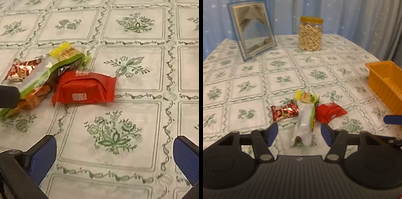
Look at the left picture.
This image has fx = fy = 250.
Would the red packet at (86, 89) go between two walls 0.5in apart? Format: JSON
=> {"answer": false}
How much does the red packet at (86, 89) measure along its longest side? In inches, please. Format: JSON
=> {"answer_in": 2.2}
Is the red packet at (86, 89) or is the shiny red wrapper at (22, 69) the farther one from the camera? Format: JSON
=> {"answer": "shiny red wrapper"}
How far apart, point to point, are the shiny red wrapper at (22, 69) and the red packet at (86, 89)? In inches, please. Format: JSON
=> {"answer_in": 3.8}
